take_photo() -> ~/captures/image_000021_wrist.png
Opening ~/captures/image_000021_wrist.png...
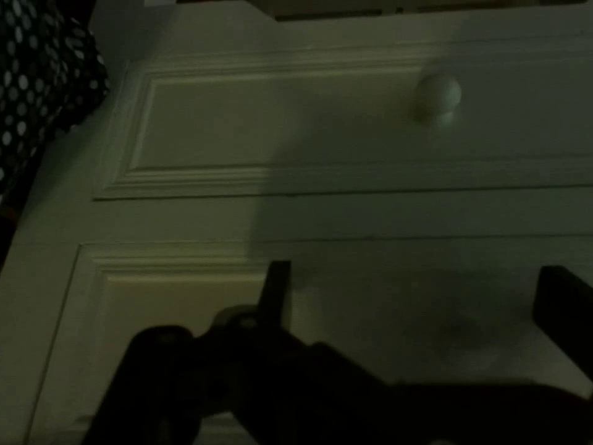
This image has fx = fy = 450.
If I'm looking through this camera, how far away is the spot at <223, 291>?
around 17.6 cm
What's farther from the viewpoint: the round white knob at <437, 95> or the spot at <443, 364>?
the round white knob at <437, 95>
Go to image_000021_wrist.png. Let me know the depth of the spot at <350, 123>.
around 20.0 cm
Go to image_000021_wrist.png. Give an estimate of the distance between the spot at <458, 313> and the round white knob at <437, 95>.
around 9.1 cm
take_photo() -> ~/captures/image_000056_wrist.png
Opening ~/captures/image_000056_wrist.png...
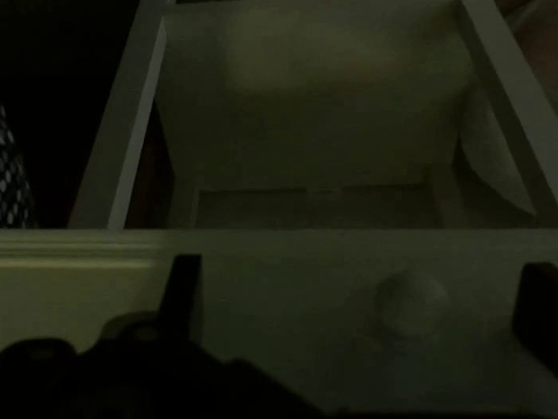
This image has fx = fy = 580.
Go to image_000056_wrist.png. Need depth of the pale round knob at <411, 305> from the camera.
around 16.1 cm
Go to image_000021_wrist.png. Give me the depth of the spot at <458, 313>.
around 15.9 cm
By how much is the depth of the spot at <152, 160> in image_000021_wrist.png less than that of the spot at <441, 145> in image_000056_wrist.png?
51.4 cm
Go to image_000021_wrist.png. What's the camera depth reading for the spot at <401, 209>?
around 17.9 cm
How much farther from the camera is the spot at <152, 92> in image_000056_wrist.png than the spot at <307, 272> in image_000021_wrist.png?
36.4 cm
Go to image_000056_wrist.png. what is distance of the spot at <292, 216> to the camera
around 76.3 cm
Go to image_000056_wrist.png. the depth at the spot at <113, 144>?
around 45.2 cm
